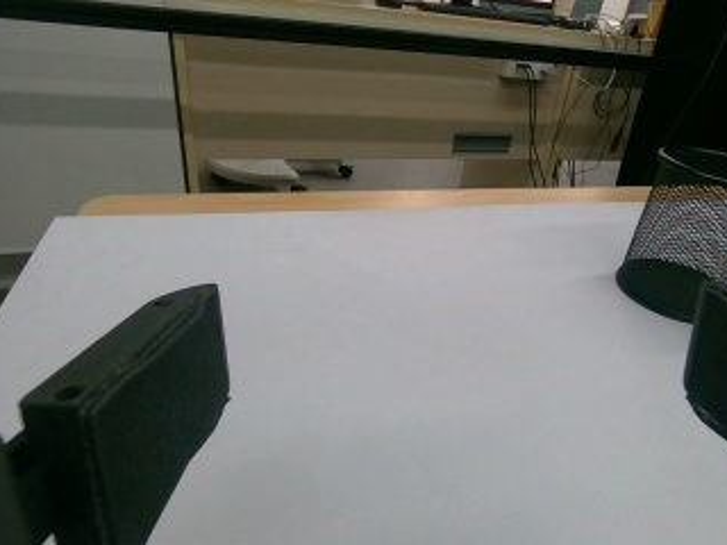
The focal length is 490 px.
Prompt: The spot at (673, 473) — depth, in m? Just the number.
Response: 0.208

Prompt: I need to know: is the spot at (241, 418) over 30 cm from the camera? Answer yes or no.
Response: No

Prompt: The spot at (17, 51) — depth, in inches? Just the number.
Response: 45.1

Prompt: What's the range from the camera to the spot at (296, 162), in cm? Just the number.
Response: 218.0

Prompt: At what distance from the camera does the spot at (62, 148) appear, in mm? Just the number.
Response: 1264

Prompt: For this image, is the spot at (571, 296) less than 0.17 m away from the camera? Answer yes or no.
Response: No

